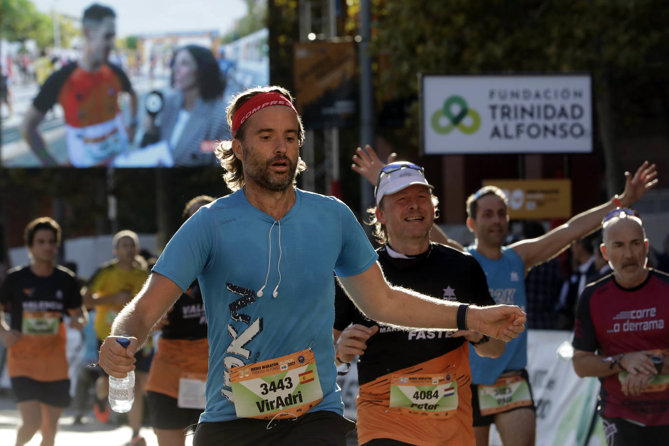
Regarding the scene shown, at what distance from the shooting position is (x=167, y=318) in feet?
24.0

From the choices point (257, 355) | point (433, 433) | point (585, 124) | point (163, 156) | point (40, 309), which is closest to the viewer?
point (257, 355)

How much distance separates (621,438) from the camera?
5.63 meters

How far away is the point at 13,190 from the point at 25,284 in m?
26.4

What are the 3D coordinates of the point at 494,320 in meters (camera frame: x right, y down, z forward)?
(0.59, 0.36, 3.70)

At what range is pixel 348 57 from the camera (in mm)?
17125

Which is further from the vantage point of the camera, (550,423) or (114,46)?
(114,46)

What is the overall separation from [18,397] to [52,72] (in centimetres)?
1490

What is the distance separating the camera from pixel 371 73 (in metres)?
15.3

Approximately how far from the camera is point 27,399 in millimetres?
8477

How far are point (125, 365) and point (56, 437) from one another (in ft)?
29.8

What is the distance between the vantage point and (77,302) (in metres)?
8.99

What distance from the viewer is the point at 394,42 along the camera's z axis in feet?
57.9

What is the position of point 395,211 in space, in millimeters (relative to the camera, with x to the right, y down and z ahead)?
(309, -58, 5078)

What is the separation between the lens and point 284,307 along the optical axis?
11.7 feet

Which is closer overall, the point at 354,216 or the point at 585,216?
the point at 354,216

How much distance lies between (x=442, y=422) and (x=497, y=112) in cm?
675

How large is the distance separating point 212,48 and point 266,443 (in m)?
19.2

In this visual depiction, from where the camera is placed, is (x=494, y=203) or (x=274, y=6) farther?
(x=274, y=6)

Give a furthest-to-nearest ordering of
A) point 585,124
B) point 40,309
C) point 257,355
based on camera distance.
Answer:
1. point 585,124
2. point 40,309
3. point 257,355

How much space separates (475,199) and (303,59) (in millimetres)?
10683

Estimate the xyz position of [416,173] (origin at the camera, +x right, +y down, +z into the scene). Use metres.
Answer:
(0.42, -0.25, 5.04)

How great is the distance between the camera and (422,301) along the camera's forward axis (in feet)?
12.7
